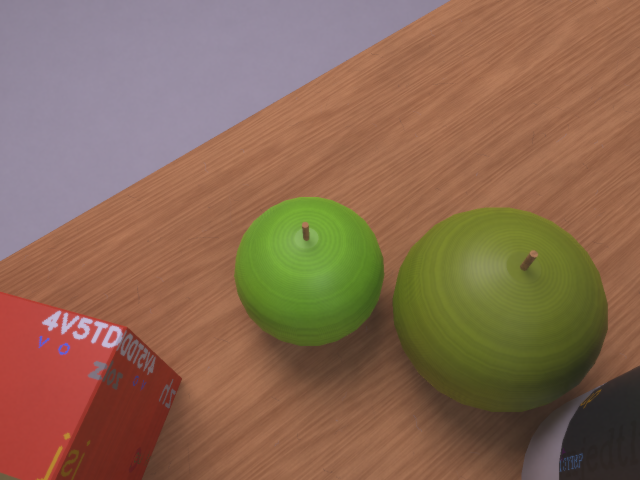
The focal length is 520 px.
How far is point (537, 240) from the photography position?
0.597ft

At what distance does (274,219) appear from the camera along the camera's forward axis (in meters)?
0.208

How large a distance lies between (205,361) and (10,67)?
1271 millimetres

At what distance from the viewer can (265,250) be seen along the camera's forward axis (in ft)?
0.659

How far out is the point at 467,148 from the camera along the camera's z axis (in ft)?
0.958

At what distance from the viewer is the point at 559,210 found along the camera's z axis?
27.2 cm

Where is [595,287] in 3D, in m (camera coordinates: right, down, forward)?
(0.096, 0.016, 0.180)

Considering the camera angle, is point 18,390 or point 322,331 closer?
point 18,390

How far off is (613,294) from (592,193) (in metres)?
0.058

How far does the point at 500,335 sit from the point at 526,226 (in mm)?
42

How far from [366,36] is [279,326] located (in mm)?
1164

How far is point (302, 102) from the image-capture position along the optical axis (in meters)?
0.311

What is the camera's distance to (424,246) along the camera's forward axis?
19.8 centimetres

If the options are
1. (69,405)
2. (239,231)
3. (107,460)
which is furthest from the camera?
(239,231)

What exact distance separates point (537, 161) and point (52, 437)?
261 millimetres

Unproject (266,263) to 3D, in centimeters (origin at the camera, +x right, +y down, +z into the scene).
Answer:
(-2.1, 0.9, 19.9)

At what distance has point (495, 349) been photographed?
17.1 centimetres

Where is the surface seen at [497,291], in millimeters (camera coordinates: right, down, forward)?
(59, 17, 173)

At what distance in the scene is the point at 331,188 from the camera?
0.923 ft

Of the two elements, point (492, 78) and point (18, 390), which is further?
point (492, 78)

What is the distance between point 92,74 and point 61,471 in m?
1.224

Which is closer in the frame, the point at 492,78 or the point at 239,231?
the point at 239,231

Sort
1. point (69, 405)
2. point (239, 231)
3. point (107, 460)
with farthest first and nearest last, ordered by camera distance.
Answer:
point (239, 231) > point (107, 460) > point (69, 405)
